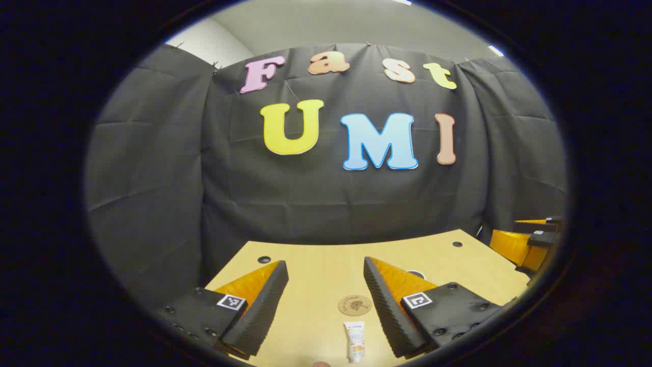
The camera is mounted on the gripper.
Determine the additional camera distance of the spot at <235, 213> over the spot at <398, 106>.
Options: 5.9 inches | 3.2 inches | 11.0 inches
5.9 inches
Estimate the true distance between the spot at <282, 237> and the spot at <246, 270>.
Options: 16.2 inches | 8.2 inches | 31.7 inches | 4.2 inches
16.2 inches
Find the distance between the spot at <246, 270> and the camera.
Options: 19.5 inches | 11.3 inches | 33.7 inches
19.5 inches
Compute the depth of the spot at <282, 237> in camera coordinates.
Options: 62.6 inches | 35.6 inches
35.6 inches
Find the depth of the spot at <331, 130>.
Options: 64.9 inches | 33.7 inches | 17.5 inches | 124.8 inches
33.7 inches
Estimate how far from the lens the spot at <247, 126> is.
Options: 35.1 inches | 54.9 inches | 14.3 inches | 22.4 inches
35.1 inches
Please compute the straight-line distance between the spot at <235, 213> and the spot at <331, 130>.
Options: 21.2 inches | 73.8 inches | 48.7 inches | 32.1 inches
32.1 inches
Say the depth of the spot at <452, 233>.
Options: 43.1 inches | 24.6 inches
24.6 inches
